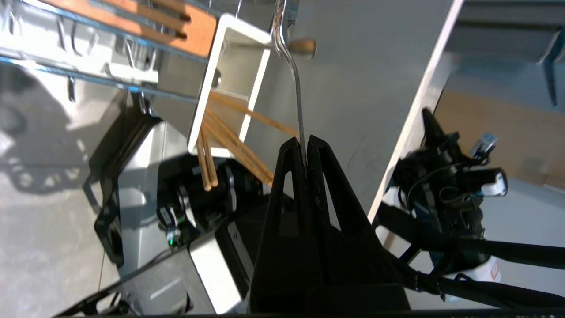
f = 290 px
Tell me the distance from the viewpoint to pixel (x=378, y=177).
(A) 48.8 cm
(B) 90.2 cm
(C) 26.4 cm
(C)
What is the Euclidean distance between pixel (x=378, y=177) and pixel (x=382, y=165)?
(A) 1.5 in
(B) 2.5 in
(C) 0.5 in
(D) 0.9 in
(C)
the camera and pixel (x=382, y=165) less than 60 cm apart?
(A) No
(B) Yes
(B)
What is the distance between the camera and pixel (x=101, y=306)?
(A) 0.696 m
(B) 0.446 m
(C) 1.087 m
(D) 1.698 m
(B)
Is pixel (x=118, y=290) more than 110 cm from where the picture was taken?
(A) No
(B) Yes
(A)
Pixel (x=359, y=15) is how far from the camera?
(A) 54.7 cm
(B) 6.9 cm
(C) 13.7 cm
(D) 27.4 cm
(D)
